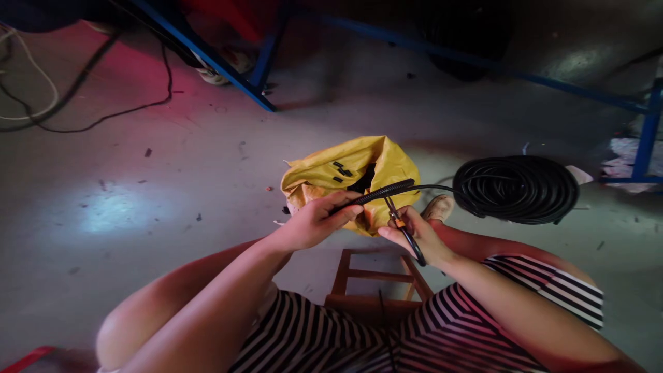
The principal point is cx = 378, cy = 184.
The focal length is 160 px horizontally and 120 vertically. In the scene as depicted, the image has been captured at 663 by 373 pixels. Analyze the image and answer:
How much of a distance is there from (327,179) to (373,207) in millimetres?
210

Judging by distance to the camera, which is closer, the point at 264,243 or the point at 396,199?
the point at 264,243

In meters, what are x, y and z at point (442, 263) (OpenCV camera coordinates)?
(0.093, 0.153, 0.240)

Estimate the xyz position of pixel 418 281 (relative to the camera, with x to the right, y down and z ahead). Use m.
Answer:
(0.130, 0.413, 0.531)

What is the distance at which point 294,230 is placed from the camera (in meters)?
0.204

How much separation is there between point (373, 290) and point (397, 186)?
2.609ft

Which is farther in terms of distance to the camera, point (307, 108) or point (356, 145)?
point (307, 108)

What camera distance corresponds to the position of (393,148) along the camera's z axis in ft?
1.674

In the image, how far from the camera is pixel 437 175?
747mm

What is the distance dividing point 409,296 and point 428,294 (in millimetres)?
164

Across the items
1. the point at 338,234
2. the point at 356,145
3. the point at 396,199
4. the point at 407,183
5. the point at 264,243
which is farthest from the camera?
the point at 338,234

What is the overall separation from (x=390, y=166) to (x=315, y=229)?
1.265ft

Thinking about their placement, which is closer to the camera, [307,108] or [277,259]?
[277,259]

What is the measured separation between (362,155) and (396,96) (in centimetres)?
41.3

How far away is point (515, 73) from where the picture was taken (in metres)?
0.773

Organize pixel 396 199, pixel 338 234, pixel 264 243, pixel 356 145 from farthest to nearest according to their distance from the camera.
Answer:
1. pixel 338 234
2. pixel 396 199
3. pixel 356 145
4. pixel 264 243

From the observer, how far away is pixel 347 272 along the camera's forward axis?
1.739ft

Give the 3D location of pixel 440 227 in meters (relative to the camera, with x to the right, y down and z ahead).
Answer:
(0.228, 0.207, 0.603)

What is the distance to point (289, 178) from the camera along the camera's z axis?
0.524m

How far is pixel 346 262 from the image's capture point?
0.590 m

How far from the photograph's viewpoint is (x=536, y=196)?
2.115ft

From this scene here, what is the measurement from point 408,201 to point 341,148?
328 millimetres

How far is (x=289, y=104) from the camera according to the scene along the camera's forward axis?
67.2 centimetres
